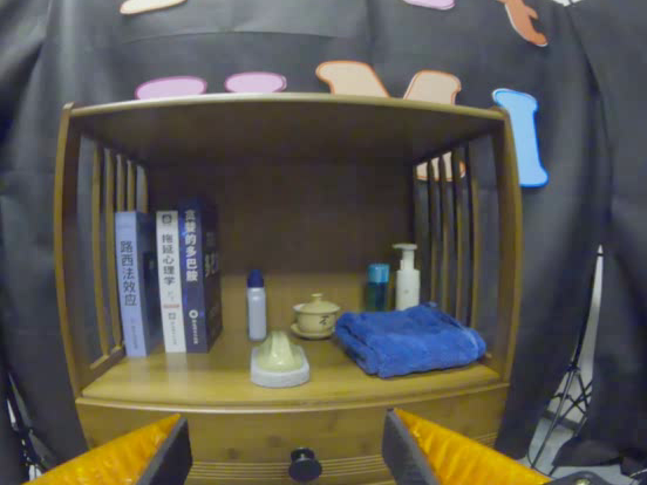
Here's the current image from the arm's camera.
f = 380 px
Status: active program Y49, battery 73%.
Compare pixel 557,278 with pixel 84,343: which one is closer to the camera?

Pixel 84,343

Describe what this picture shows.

A wooden cabinet with an open shelf of everyday items stands in front of black cloth, with two orange gripper fingers reaching in from the bottom of the view.

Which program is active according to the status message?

Program Y49

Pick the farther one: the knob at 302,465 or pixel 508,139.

Pixel 508,139

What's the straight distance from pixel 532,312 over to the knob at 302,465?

32 inches

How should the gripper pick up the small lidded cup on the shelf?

Grip the cup gently around its body and keep it level, since the lid may be loose and could fall off.

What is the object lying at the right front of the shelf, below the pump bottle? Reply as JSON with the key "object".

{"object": "folded blue towel"}

